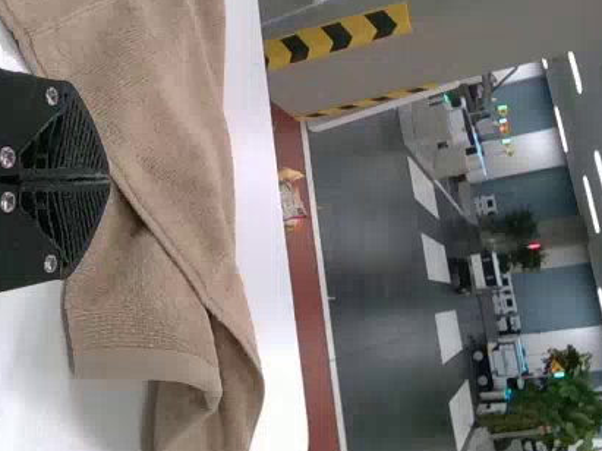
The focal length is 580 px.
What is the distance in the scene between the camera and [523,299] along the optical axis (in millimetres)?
12424

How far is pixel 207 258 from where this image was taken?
0.384 metres

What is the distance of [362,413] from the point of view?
11.352 ft

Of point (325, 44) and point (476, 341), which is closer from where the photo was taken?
point (325, 44)

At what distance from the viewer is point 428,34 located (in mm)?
2357

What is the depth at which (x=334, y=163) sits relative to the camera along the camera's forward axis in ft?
12.549

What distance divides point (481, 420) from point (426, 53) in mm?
6891

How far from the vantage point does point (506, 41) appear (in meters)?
2.512

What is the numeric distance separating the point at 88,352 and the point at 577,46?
9.453ft

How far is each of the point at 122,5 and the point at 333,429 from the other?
2823mm

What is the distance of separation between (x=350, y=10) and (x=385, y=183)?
3.079m

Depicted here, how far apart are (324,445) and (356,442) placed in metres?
0.516

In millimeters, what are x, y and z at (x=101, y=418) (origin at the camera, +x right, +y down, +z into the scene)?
(-107, 103, 319)

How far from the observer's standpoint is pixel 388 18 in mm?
2258

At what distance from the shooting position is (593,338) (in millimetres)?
11859

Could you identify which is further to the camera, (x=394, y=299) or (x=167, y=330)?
(x=394, y=299)

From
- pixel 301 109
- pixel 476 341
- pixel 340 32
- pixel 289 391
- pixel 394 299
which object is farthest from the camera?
pixel 476 341

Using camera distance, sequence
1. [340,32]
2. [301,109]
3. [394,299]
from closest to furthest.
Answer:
[340,32]
[301,109]
[394,299]

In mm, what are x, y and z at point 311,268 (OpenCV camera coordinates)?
(53, 221, 3046)

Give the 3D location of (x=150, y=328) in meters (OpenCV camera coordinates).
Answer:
(-0.079, 0.054, 0.308)

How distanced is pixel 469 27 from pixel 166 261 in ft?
7.574

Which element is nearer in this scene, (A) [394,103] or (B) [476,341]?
(A) [394,103]

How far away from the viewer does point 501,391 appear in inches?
355.61
